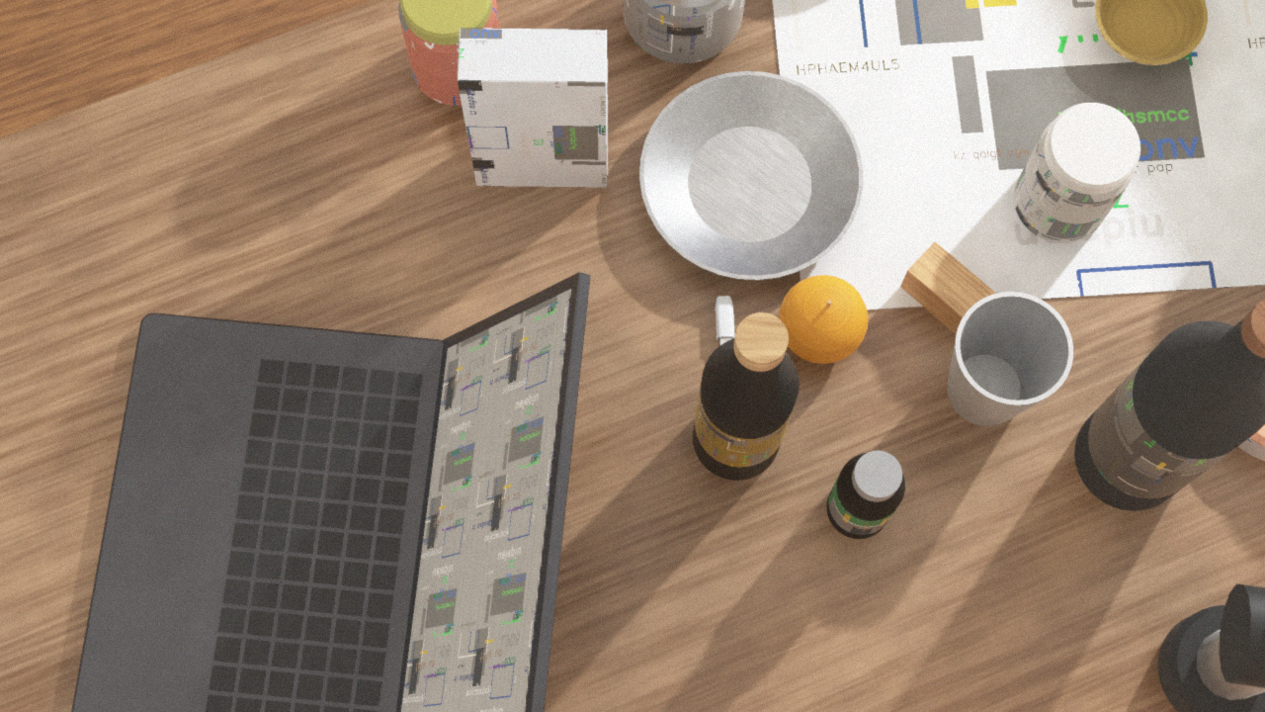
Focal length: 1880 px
Query: If you measured straight from the plate at pixel (751, 175) to the plug at pixel (724, 318) with a ruler, what would you get? Measure in meters.
Result: about 0.11 metres
Query: Estimate the distance from the camera to the jar at pixel (1076, 172). Measure in meters.
Result: about 1.23 metres
Query: is the plug at pixel (724, 318) behind the bottle at pixel (745, 400) depth-wise
Result: yep
Query: Please tell me the depth of the plate at pixel (751, 175) as seen from the camera. Measure in meters.
Result: about 1.34 metres
Query: Find the distance between point (1205, 112) and the camera. Measure in meters.
Result: about 1.36 metres
Query: Tell me the distance from the camera to point (981, 290). Measure in meters.
Result: about 1.28 metres
